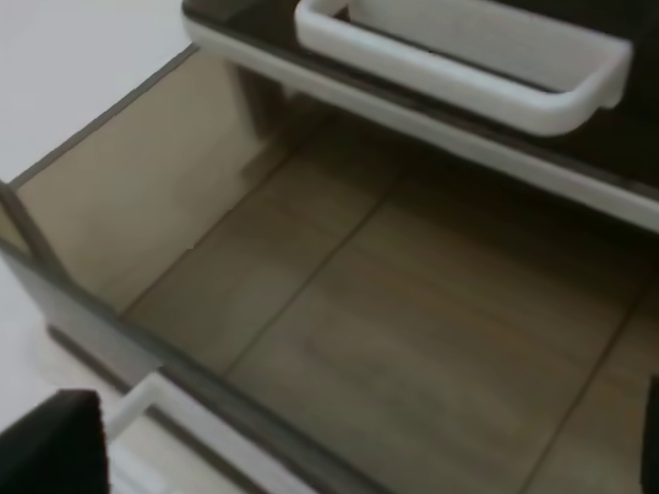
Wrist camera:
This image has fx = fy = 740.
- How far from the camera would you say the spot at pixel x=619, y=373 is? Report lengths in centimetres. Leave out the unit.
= 30.2
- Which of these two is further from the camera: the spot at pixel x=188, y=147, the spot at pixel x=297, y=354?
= spot at pixel x=188, y=147
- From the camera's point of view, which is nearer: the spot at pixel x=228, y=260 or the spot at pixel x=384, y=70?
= spot at pixel x=384, y=70
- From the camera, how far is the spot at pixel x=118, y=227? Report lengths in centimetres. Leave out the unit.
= 36.9
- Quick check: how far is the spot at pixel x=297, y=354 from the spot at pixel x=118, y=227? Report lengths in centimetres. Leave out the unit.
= 11.3
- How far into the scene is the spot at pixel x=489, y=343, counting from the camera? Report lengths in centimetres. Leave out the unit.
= 31.9
